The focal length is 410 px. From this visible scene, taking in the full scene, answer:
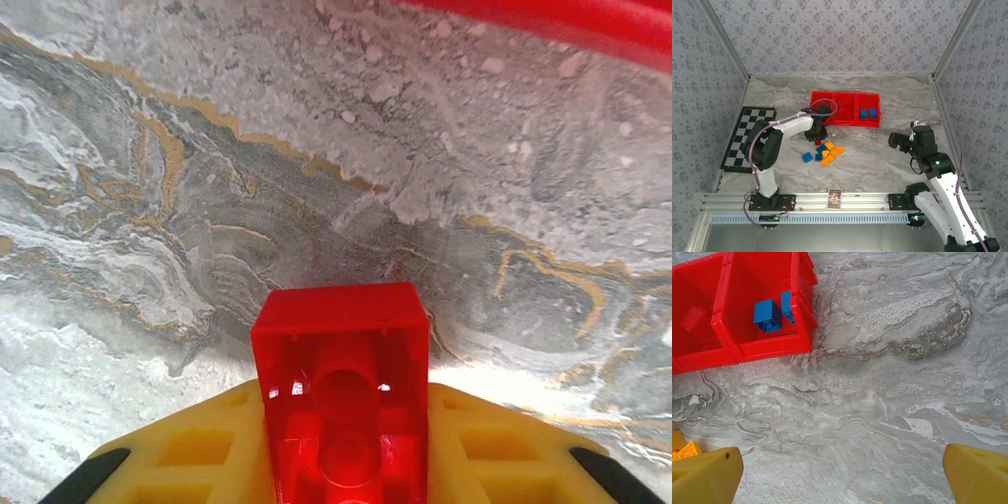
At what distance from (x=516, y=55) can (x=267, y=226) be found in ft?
0.210

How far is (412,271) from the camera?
97mm

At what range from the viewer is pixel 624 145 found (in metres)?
0.088

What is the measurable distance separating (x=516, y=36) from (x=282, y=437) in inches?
3.63

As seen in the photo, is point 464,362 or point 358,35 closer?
point 358,35

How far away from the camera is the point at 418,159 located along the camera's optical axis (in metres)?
0.090

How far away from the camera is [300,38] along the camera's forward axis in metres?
0.084

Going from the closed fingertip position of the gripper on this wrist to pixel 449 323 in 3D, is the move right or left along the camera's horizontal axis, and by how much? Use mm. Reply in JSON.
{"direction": "right", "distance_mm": 25}

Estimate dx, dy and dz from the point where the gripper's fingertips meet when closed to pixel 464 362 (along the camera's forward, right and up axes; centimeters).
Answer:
(1.1, 3.0, 0.7)

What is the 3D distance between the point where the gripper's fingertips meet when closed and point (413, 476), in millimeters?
21

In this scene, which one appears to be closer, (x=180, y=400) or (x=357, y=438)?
(x=357, y=438)

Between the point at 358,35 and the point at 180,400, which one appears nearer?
the point at 358,35

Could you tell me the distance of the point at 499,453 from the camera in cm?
7.1

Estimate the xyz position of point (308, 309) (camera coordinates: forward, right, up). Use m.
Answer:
(0.083, -0.006, -0.011)

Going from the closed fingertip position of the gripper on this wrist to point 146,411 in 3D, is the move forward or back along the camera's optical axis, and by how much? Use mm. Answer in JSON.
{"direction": "forward", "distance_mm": 18}

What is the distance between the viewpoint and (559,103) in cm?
8.6

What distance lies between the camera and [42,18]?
0.084 m

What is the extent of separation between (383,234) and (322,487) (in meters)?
0.054

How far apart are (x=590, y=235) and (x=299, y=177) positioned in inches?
2.67

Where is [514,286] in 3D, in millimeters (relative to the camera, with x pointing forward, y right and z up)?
(97, 41, -8)

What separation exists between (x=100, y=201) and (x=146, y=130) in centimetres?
2.1

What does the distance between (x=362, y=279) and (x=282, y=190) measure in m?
0.028

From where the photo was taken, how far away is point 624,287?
0.097m

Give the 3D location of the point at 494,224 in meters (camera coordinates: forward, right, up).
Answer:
(0.093, 0.035, 0.006)

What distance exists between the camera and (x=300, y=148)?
0.090 m
